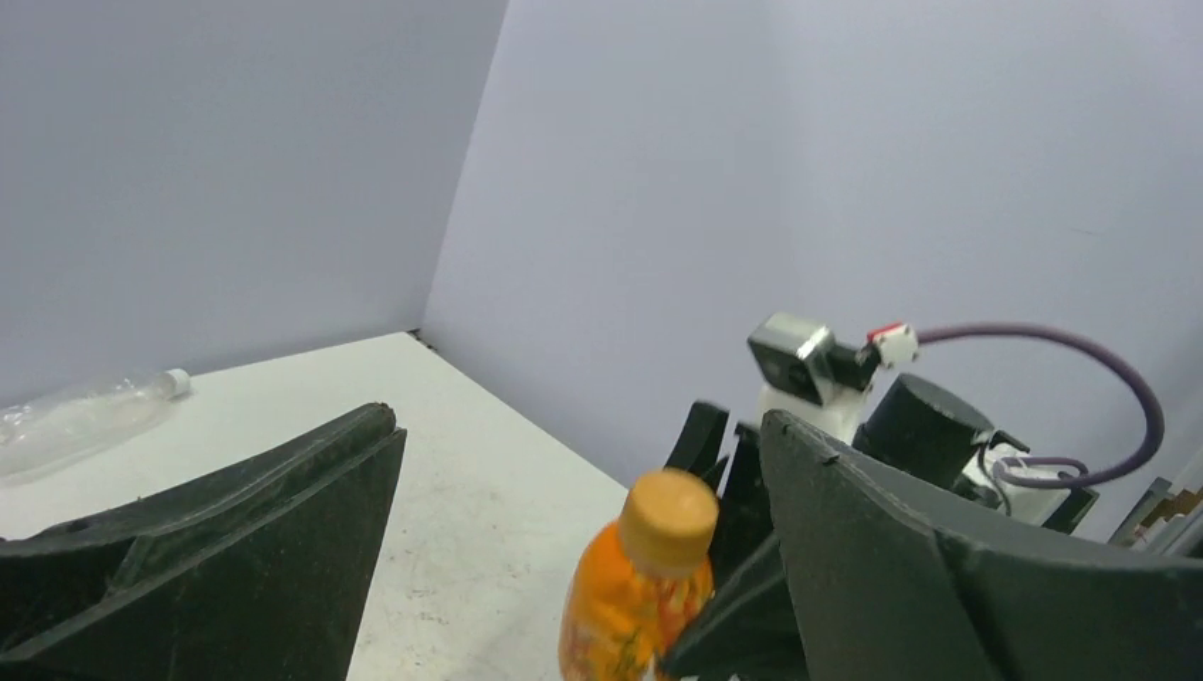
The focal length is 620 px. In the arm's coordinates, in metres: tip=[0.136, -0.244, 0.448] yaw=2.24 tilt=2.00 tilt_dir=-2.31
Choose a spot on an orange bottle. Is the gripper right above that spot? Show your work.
Orange bottle: at (640, 592)
Where the gripper would land: below the image
Error right in the image: about 0.063 m
Error up in the image: about 0.061 m
Image right, in the arm's axes = (cos(yaw), sin(yaw)) = (cos(2.24), sin(2.24)) = (-0.620, 0.784)
Image up, in the arm's axes = (-sin(yaw), cos(yaw)) = (-0.784, -0.620)
Move = error right * image right + error up * image up = 0.063 * (-0.620, 0.784) + 0.061 * (-0.784, -0.620) = (-0.087, 0.012) m
Goal = tip + move = (0.136, -0.244) + (-0.087, 0.012) = (0.049, -0.232) m
Length of the move = sqrt((-0.087)^2 + 0.012^2) = 0.088 m
Lined up (within 0.02 m)? 0.088 >= 0.02, so no
